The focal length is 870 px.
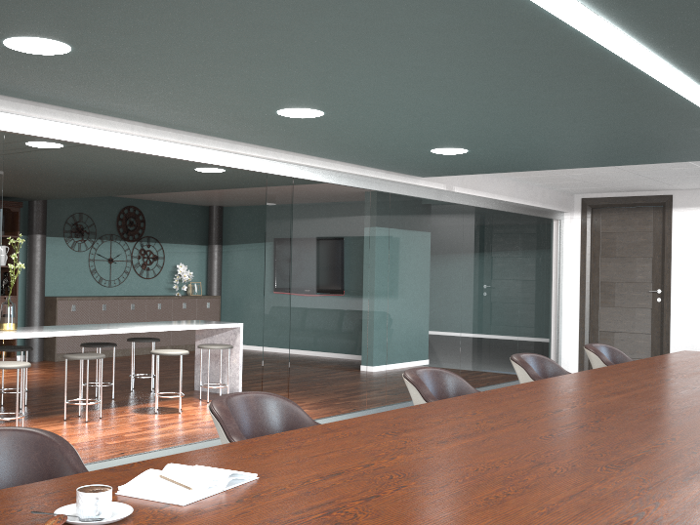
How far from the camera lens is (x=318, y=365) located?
6505 mm

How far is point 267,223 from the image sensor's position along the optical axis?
6.04 meters

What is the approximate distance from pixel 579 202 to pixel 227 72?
289 inches

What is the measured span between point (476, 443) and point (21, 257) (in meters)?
9.67

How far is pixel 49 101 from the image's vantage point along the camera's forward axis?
14.4ft

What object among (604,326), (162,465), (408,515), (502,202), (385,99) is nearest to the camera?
(408,515)

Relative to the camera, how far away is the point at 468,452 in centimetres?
235

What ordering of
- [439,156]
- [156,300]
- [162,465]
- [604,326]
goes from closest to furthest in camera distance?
1. [162,465]
2. [439,156]
3. [604,326]
4. [156,300]

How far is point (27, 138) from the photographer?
562 cm

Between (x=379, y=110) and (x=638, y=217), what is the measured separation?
247 inches

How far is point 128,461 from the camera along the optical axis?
502 cm

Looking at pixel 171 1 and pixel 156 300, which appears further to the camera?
pixel 156 300

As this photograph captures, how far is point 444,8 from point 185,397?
236 inches

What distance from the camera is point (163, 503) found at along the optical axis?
176 centimetres

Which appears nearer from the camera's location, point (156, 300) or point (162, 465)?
point (162, 465)

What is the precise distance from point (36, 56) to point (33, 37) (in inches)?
11.5

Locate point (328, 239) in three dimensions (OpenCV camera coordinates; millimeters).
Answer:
(-164, -175, 6590)

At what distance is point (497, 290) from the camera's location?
8900 mm

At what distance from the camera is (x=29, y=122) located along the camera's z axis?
4480mm

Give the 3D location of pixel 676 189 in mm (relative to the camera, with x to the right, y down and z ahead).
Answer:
(3577, -798, 9581)

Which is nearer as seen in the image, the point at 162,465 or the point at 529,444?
the point at 162,465

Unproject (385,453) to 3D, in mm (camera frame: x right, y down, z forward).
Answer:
(94, 509, 2310)

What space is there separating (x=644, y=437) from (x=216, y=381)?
623 cm
